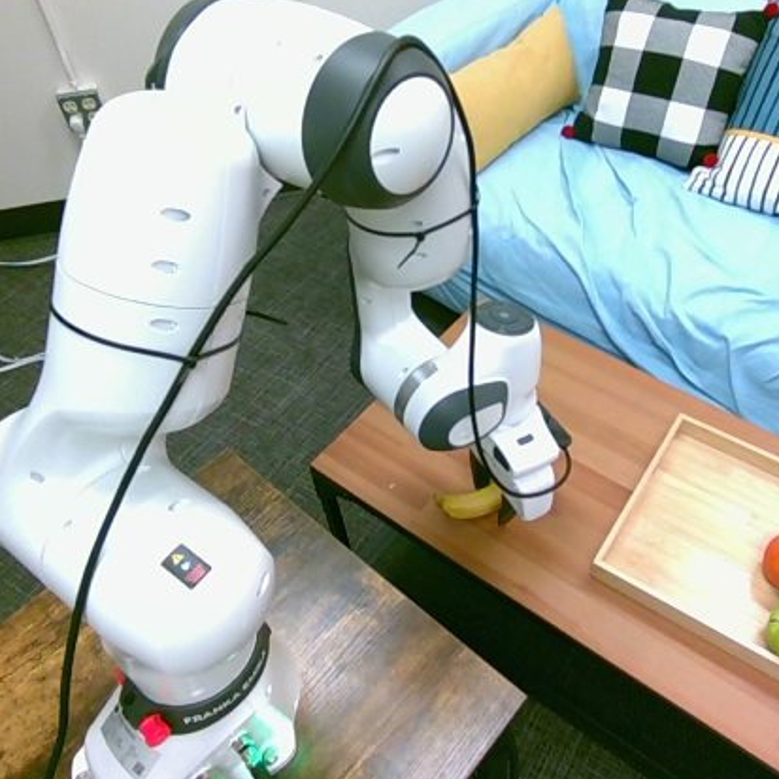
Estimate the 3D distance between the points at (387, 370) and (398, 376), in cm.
1.6
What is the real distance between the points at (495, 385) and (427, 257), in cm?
22.9
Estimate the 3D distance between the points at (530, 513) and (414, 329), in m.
0.271
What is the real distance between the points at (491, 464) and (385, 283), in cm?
37.5
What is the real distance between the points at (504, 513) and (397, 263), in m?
0.492
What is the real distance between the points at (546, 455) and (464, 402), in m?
0.157
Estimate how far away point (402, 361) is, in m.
0.822
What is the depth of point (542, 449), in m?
0.888
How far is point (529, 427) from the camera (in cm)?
90.0
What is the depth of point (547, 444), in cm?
89.3
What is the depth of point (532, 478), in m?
0.894
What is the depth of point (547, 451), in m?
0.888
